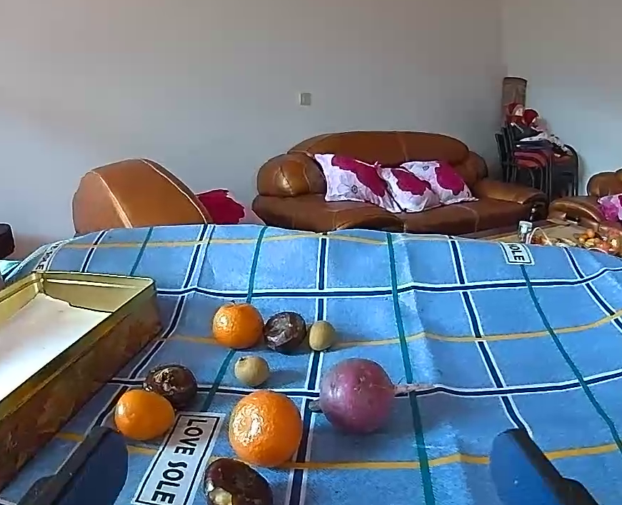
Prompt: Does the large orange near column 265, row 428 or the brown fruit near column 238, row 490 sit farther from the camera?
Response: the large orange

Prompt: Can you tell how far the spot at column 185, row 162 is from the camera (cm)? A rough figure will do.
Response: around 267 cm

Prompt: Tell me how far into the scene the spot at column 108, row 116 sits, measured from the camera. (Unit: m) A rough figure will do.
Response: around 2.34 m

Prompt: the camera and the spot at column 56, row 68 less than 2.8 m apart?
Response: yes

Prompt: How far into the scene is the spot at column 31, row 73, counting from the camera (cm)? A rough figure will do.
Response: around 200 cm

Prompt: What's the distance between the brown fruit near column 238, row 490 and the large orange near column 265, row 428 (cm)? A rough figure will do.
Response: around 4 cm

